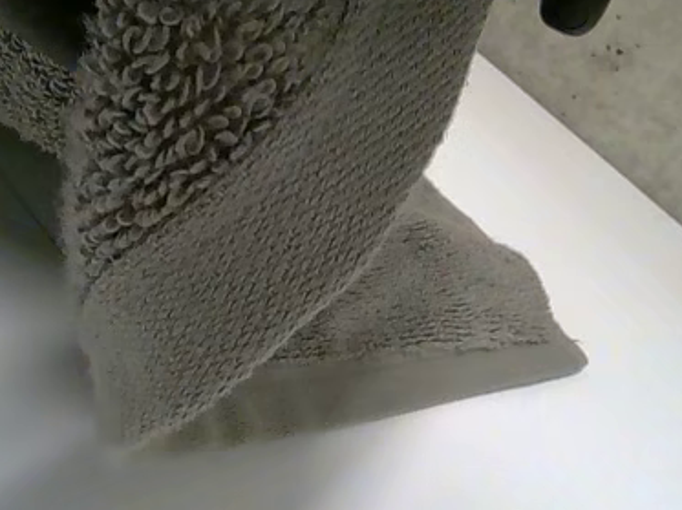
From the look of it, the point at (655,189) is 64 cm from the camera.
The vector from the point at (655,189) to the point at (586,180) has a length of 9 cm.
The z-distance from the camera to the point at (586,158) is 63 cm.
Comparing the point at (489,138) with the point at (626,150), the object at greater depth is the point at (626,150).
The scene depth at the point at (628,247) is 54 cm.
